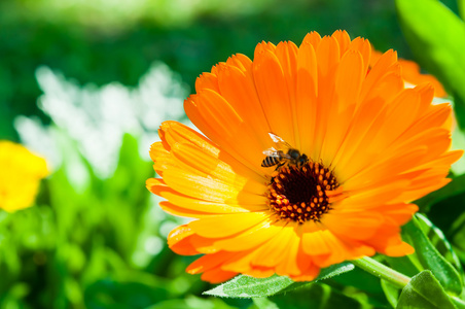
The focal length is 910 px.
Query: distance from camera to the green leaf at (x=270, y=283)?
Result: The camera is 7 inches from the green leaf at (x=270, y=283).
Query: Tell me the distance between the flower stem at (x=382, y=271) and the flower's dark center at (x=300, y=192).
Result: That's roughly 2 inches.
